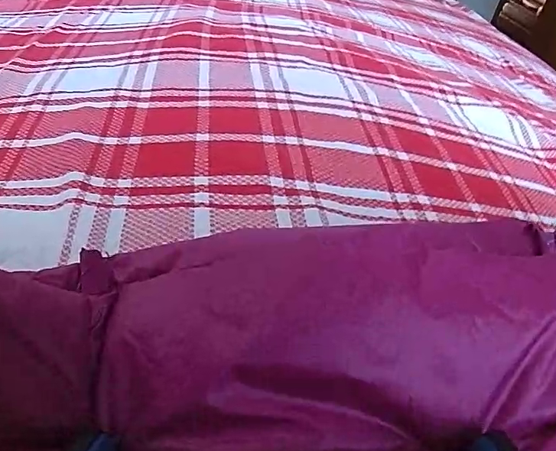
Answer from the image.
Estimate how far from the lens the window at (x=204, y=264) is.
no window in view
Measure pixel (x=125, y=392) to the magenta puffer jacket at (x=325, y=374), straight line.
5.7 cm
